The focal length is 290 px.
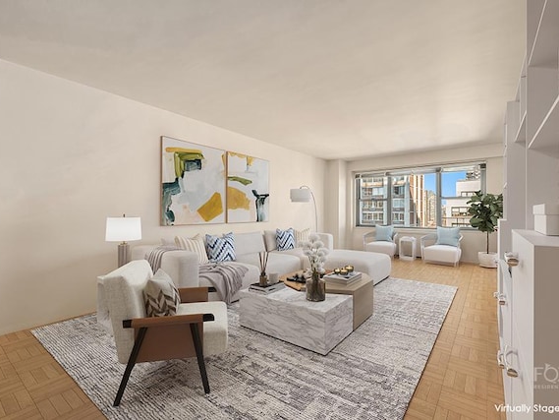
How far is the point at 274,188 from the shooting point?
19.7 ft

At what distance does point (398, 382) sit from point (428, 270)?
13.6 ft

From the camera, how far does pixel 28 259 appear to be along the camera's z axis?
2931mm

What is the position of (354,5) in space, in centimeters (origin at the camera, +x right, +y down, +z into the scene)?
(51, -140, 195)

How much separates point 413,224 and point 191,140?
588 centimetres

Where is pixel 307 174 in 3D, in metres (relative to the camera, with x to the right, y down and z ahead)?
(0.69, -0.88, 7.06)

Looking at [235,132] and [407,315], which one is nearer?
[407,315]

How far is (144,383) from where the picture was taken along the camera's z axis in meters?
1.96

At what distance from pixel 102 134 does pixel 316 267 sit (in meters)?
2.94

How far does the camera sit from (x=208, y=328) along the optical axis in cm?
197

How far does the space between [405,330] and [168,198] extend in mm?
3361

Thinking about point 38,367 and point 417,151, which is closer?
point 38,367

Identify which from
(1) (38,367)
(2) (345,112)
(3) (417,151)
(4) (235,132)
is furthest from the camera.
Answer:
(3) (417,151)

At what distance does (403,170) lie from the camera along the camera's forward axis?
7420 mm

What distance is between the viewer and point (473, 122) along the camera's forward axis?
4497 mm

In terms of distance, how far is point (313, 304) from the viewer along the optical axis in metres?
2.48

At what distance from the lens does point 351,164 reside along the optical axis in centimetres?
802

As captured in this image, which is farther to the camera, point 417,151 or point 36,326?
point 417,151

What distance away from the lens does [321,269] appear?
2.53 m

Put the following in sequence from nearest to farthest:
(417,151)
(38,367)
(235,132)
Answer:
1. (38,367)
2. (235,132)
3. (417,151)

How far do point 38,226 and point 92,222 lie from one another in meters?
0.48

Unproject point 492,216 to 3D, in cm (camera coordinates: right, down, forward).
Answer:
(425, 14, 562)

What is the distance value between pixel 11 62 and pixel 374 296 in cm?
479
